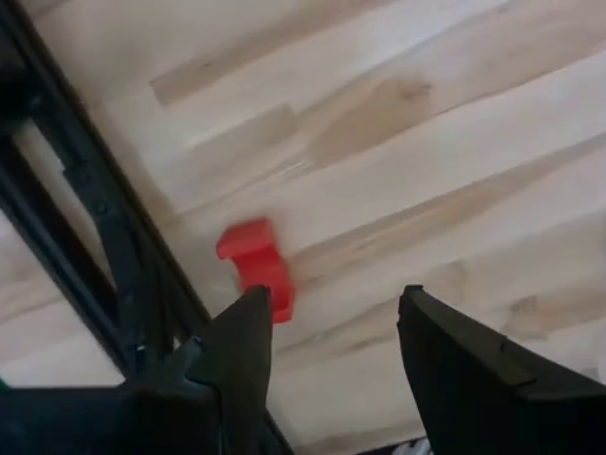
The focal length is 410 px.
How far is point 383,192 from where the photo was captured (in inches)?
9.94

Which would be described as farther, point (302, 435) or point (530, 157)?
point (302, 435)

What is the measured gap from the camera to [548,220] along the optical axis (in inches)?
9.93

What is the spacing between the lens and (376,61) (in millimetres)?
225

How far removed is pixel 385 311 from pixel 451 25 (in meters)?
0.18

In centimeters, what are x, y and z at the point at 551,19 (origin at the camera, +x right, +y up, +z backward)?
(12.9, 10.8, -21.3)

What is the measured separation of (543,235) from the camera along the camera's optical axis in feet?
0.84

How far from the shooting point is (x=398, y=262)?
269mm

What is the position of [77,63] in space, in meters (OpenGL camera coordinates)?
(-0.131, 0.095, -0.235)

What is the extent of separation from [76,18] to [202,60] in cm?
7.4

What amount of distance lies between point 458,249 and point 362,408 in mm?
148

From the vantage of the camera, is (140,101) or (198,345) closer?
(198,345)

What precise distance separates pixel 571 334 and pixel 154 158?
302 millimetres

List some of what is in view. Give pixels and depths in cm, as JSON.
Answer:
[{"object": "frame rail", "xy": [101, 234], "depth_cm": 23.7}]

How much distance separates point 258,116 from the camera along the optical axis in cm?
24.0

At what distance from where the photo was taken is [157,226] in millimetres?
270

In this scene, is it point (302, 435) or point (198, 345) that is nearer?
point (198, 345)

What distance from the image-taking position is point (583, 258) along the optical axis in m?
0.26
